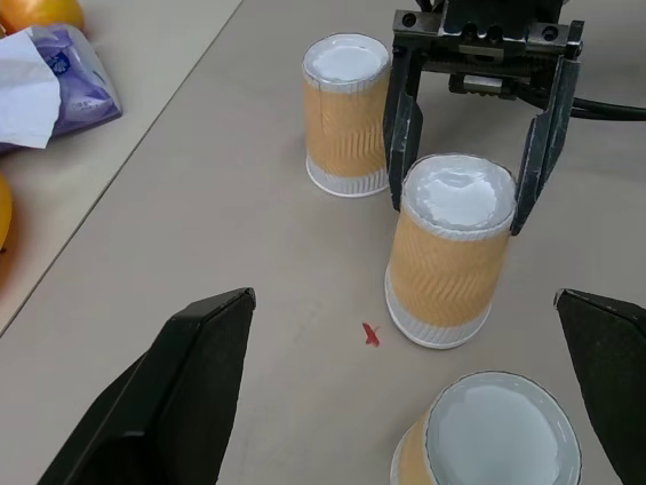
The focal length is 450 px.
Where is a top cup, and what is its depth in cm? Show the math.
Location: (347, 68)
Edges: (346, 34), (346, 196)
Span in the image = 196 - 34 = 162 px
Real span ≈ 10.1 cm
Depth = focal length × real span / span in the image = 450 × 10.1 / 162 = 28.1 cm
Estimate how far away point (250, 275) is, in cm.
28.7
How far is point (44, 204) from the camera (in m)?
0.33
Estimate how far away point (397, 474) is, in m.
0.20
